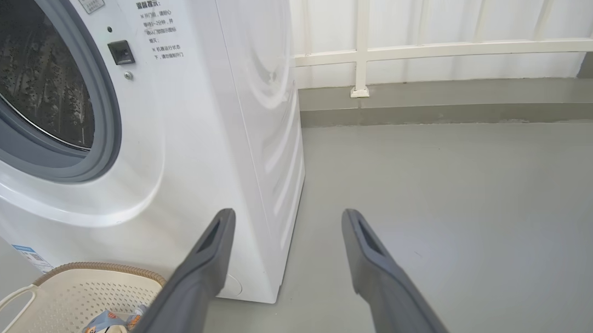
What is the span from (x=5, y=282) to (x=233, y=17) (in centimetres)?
85.9

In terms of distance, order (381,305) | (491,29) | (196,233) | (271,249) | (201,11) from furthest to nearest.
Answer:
(491,29) > (271,249) > (196,233) > (201,11) > (381,305)

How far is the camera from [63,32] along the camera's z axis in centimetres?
23.9

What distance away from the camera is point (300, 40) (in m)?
0.979

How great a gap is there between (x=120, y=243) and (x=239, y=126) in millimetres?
307

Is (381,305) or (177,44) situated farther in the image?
(177,44)

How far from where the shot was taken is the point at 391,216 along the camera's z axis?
641mm

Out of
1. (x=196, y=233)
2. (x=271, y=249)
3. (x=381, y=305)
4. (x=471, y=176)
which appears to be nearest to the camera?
(x=381, y=305)

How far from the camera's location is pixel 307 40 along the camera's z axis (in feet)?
3.212

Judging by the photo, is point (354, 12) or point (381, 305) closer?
point (381, 305)

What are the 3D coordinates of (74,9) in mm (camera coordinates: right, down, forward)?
(-207, -147, 231)

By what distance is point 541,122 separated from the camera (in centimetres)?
92.2

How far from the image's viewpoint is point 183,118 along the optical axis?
26.1 cm

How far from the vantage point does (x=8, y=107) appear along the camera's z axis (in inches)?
15.30

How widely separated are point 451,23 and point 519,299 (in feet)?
2.798

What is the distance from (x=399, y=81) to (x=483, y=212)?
66.2 centimetres

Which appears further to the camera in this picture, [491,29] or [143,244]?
[491,29]

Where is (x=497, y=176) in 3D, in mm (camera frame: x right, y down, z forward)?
(526, 27, 723)

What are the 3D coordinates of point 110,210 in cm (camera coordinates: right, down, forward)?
(-28.8, 6.7, 39.3)

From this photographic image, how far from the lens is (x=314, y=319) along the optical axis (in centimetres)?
45.5

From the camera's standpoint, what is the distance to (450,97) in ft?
3.269

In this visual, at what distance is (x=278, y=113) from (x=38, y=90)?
1.471 ft

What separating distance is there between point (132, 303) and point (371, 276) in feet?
1.815
